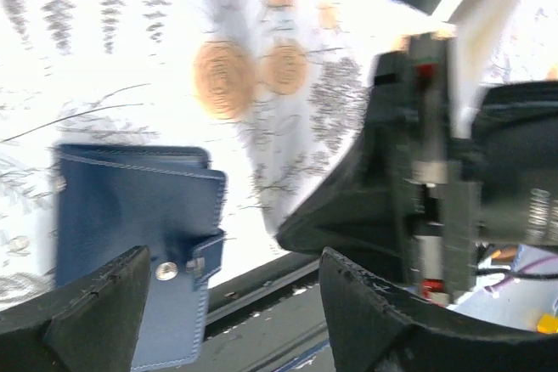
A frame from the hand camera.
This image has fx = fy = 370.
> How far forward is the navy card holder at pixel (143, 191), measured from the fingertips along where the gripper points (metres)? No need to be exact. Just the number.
0.03
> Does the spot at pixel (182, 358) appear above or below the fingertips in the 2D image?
Below.
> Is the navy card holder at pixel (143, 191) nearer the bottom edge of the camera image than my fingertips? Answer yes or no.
No.
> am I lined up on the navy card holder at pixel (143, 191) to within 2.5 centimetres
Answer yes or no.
No.
